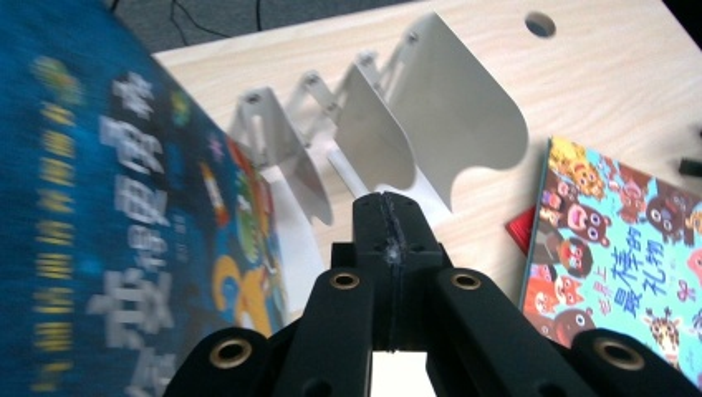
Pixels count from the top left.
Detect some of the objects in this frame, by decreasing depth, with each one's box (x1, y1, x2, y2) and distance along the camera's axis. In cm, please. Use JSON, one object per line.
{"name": "red object", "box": [505, 207, 536, 255], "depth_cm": 40.9}
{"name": "colorful cartoon book", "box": [520, 137, 702, 387], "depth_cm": 39.2}
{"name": "white metal bookend", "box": [230, 88, 333, 225], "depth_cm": 29.4}
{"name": "black plastic part", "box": [432, 270, 596, 397], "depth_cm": 6.6}
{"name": "black plastic part", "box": [570, 329, 700, 397], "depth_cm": 6.6}

